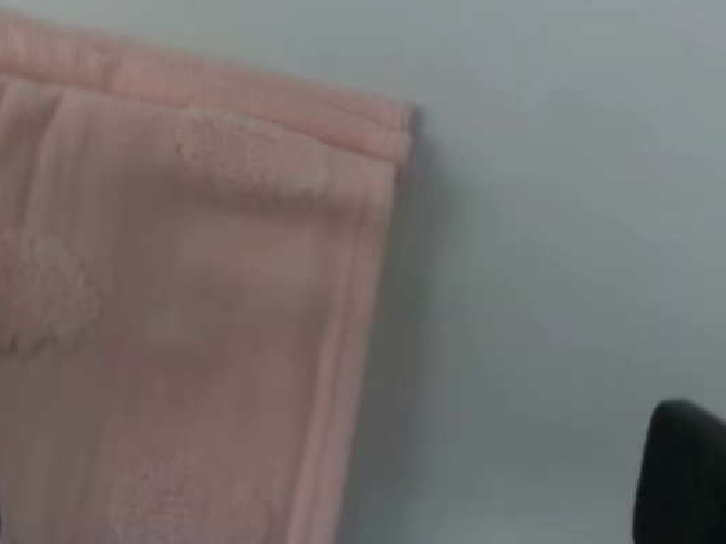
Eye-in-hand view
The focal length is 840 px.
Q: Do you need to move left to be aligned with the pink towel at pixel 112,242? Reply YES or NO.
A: YES
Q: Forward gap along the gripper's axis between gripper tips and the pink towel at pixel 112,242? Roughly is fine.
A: 0.09 m
